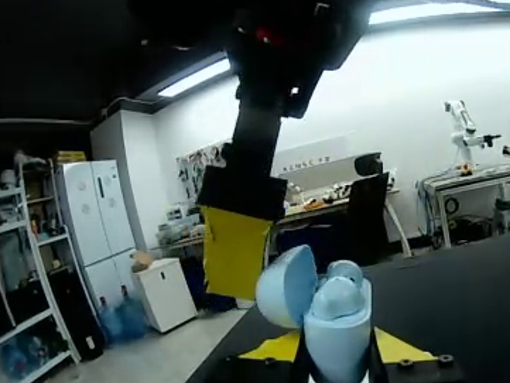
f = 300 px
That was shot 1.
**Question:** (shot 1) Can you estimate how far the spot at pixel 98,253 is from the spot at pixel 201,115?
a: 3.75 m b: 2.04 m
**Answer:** b

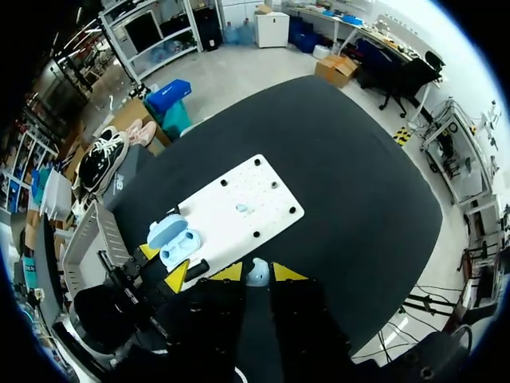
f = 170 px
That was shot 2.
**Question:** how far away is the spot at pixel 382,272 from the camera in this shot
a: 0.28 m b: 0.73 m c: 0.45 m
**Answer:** a

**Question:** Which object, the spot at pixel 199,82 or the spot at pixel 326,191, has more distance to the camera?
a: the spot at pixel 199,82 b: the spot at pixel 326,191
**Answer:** a

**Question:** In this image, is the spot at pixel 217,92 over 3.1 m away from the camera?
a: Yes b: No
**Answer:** b

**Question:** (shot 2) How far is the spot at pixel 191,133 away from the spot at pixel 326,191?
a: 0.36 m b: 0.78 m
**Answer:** a

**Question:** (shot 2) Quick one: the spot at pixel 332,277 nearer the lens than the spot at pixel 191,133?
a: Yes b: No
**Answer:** a

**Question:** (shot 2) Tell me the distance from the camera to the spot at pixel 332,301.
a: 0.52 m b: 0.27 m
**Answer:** b

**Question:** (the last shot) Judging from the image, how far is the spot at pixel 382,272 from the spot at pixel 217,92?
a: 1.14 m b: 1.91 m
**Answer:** b

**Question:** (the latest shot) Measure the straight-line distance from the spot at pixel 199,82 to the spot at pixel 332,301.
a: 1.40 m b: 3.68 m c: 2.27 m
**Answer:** c

